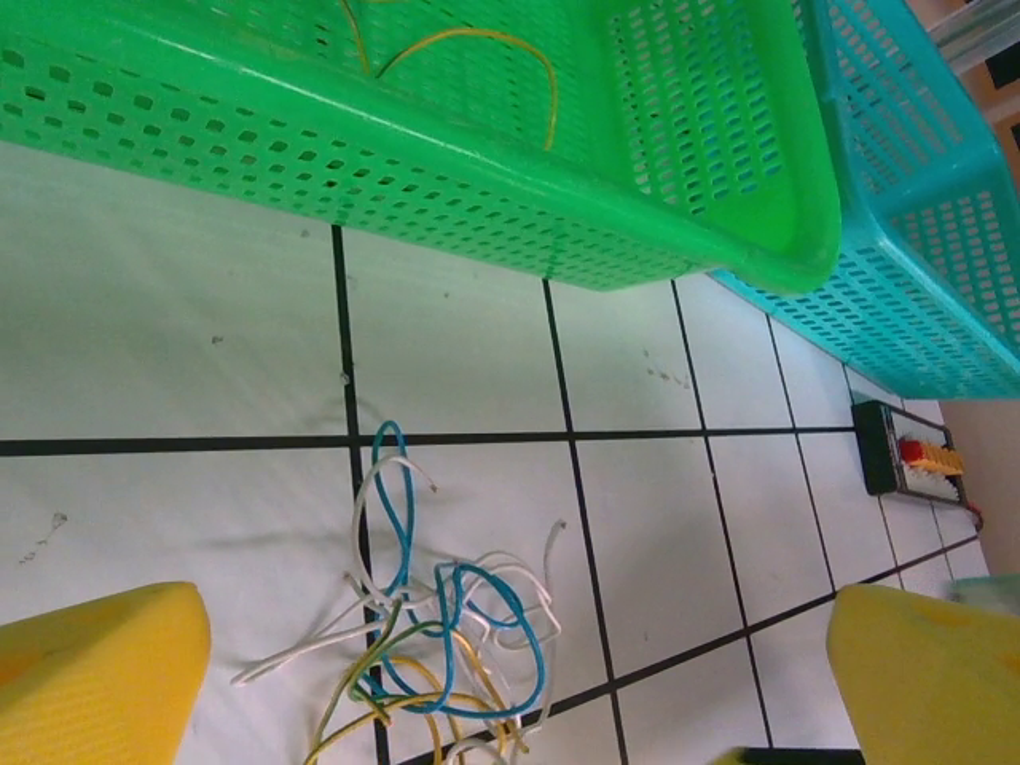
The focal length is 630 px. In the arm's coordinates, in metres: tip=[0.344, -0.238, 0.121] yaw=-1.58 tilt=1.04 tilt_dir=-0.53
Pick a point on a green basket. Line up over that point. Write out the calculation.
Green basket: at (399, 144)
Spot straight below the gripper: (256, 624)
Gap right in the picture ≈ -0.019 m, after correcting for the viewing angle (in raw pixels, the point is right of the landing spot)
Gap up in the picture ≈ 0.088 m
Picture right, in the arm's axes = (cos(yaw), sin(yaw)) = (cos(-1.58), sin(-1.58)) = (-0.009, -1.000)
Picture up, in the arm's axes = (-sin(yaw), cos(yaw)) = (1.000, -0.009)
Move = gap right * picture right + gap up * picture up = -0.019 * (-0.009, -1.000) + 0.088 * (1.000, -0.009) = (0.088, 0.018) m
Goal = tip + move = (0.344, -0.238) + (0.088, 0.018) = (0.432, -0.220) m
Distance to move = sqrt(0.088^2 + 0.018^2) = 0.090 m
Lined up before moving (within 0.02 m)? 0.090 >= 0.02, so no
